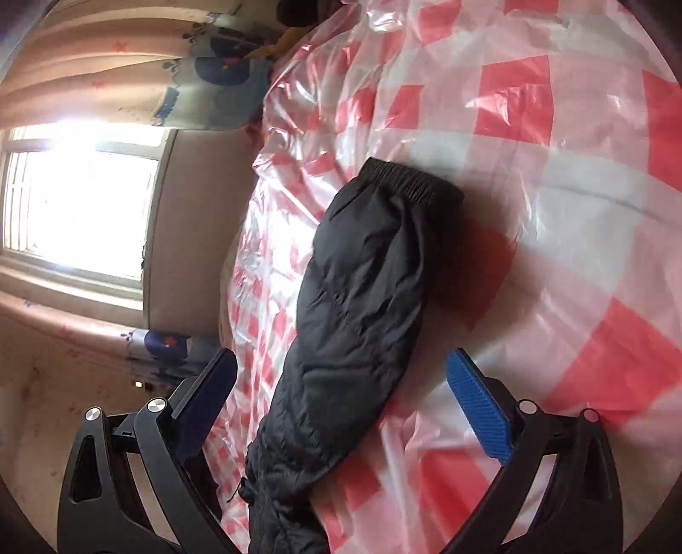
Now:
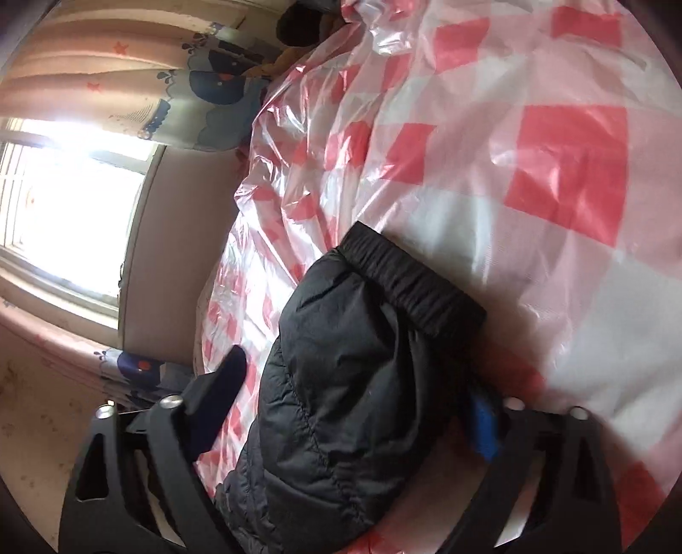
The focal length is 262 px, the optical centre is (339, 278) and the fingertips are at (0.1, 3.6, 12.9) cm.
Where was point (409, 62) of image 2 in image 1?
[401, 37]
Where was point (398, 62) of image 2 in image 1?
[392, 38]
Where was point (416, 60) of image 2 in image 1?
[407, 36]
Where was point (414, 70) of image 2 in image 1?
[405, 44]
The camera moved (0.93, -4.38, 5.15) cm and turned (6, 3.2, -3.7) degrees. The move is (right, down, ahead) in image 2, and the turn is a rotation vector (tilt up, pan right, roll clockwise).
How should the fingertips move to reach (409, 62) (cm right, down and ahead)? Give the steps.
In image 1: (401, 37)
Lens distortion: too large to triangulate
Depth by eye ≈ 17.9 cm
Right of the camera ≈ 6.6 cm
Down from the camera ≈ -20.7 cm
From the fingertips = (right, down, depth) − fingertips = (6.6, -20.7, 17.9) − (0.1, 3.6, 12.9) = (6.5, -24.3, 5.0) cm
Would the fingertips close on that exact spot? no
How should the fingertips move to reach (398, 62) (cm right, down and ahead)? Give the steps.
In image 1: (392, 38)
Lens distortion: too large to triangulate
Depth by eye ≈ 19.2 cm
Right of the camera ≈ 5.9 cm
Down from the camera ≈ -21.8 cm
From the fingertips = (right, down, depth) − fingertips = (5.9, -21.8, 19.2) − (0.1, 3.6, 12.9) = (5.8, -25.4, 6.3) cm
Would the fingertips close on that exact spot? no
